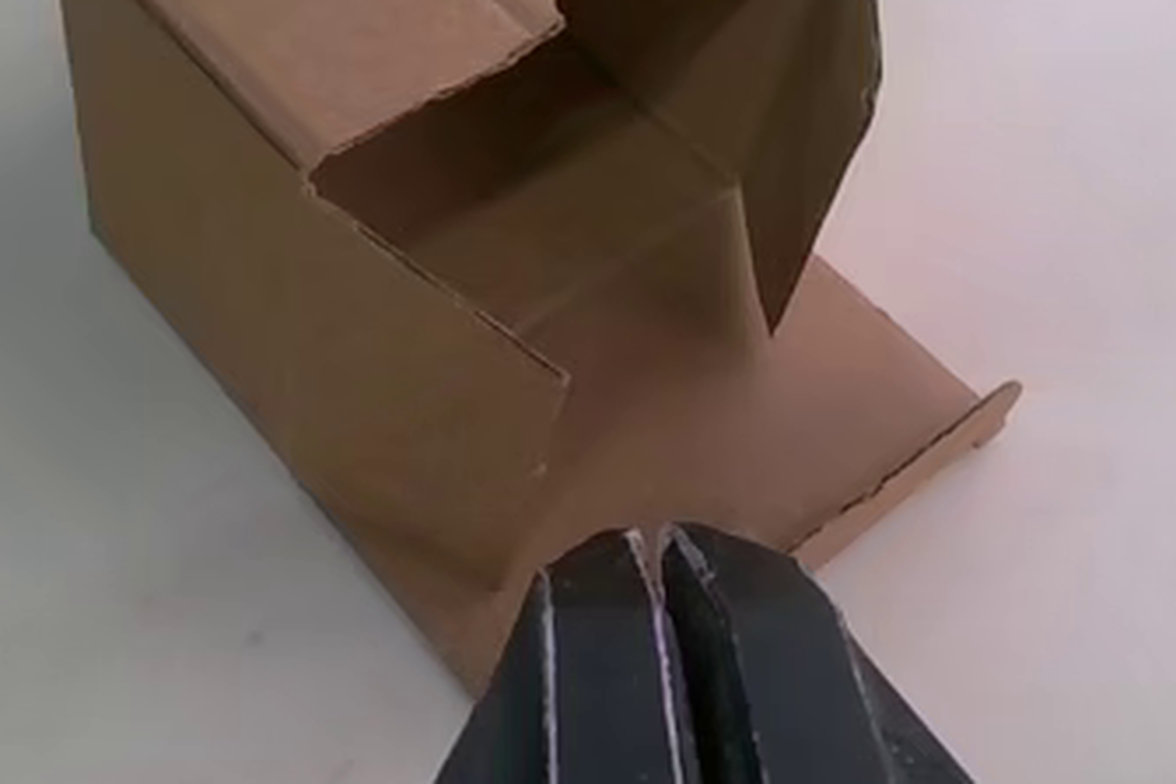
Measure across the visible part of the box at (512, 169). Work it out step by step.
Actual size ≈ 13.5 cm
Opposite edges: (155, 300), (875, 37)
Size in the image = √((875 - 155)² + (300 - 37)²) = 767 px
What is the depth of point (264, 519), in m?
0.24
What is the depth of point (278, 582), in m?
0.23
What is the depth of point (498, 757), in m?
0.07
